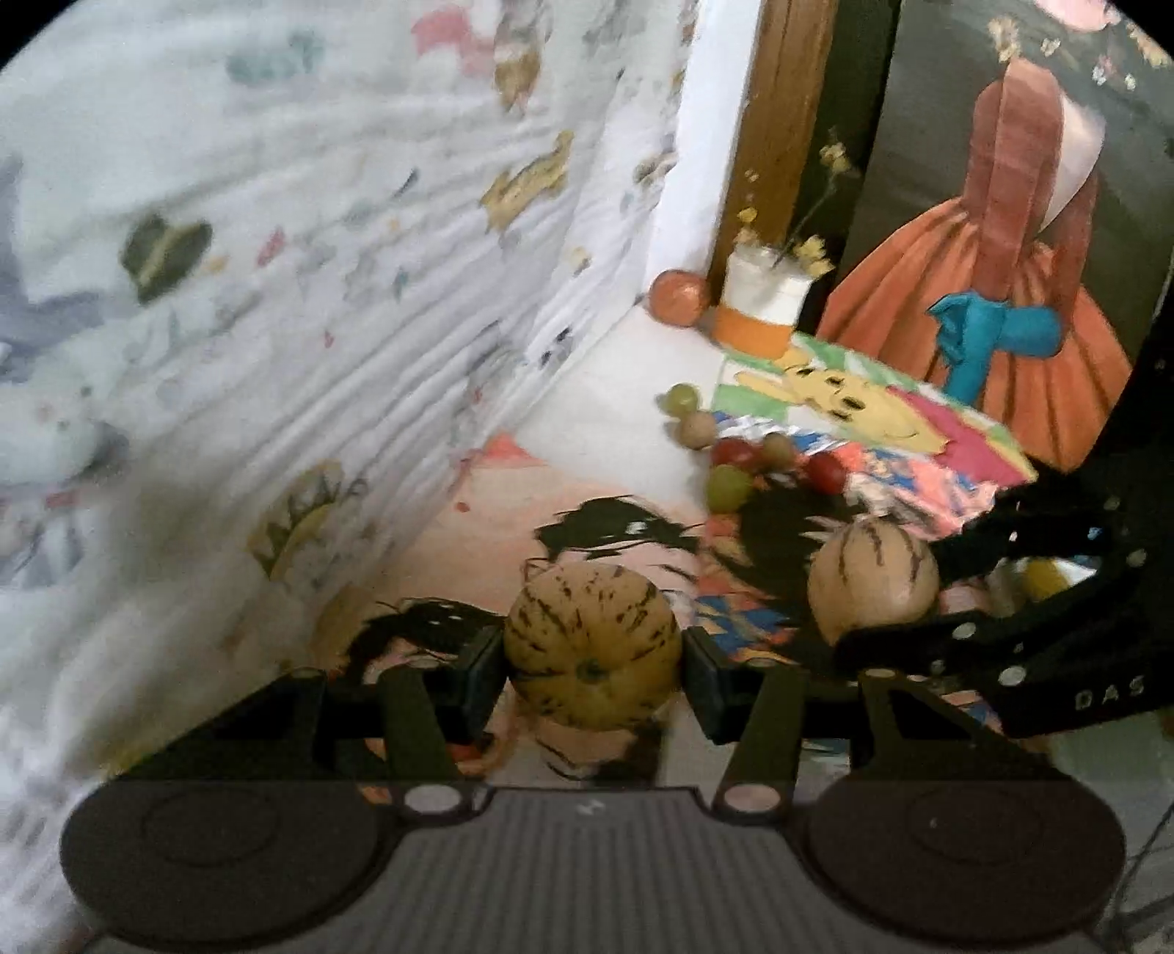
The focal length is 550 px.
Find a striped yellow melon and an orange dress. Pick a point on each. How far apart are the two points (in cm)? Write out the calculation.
Striped yellow melon: pixel (593, 637), depth ≈ 13.5 cm
Orange dress: pixel (976, 240), depth ≈ 58.2 cm
Offset in the image plane ≈ 71.2 cm
Depth offset = 58.2 - 13.5 = 44.7 cm
Total distance = √(offset in the image plane² + depth offset²) = √(71.2² + 44.7²) = 84.1 cm
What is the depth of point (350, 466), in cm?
13.7
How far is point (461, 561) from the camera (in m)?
0.233
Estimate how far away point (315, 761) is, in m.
0.064
